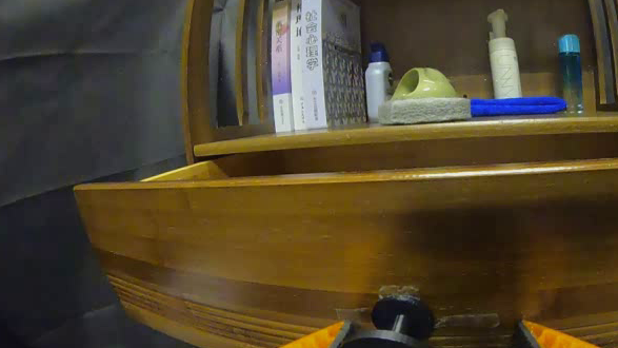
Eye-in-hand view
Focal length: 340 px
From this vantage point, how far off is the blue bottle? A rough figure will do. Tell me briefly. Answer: Close to 15 in.
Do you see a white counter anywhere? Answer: No.
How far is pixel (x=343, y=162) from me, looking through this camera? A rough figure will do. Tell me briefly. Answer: Looks like 13 in.
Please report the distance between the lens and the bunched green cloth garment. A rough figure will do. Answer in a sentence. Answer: I can't see the bunched green cloth garment here.
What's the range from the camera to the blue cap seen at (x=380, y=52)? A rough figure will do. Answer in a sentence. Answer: The depth is 19 in.
